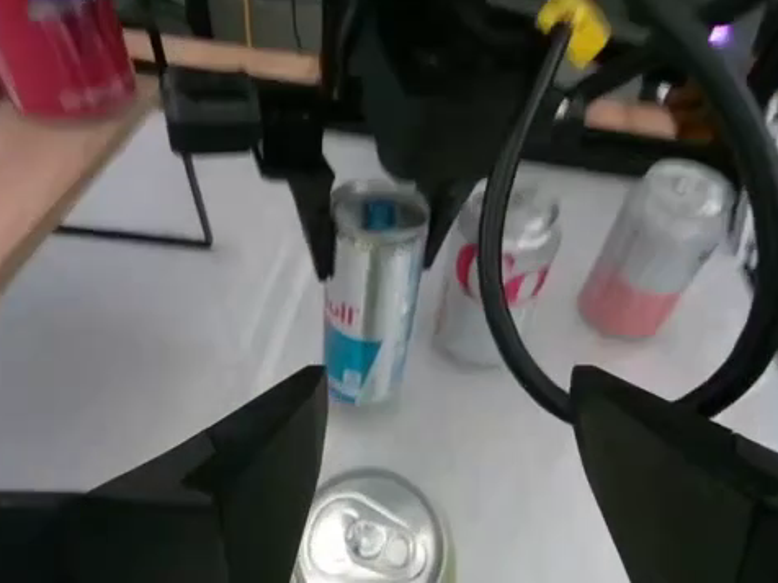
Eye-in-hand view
A point one quarter of the way from the red can @ column 51, row 35 toward the silver Coke can @ column 465, row 340 lies on which side of the red can @ column 51, row 35, right or left?
right
To widen the gap between the red can @ column 51, row 35 and the silver Coke can @ column 465, row 340 by nudging only the silver Coke can @ column 465, row 340, which side of the silver Coke can @ column 465, row 340 do you touch, left or right, in the camera's view?
left
Reading the image line by line, starting at the top like a page of text, which of the red can @ column 51, row 35 or the silver Coke can @ column 465, row 340 comes later?
the silver Coke can
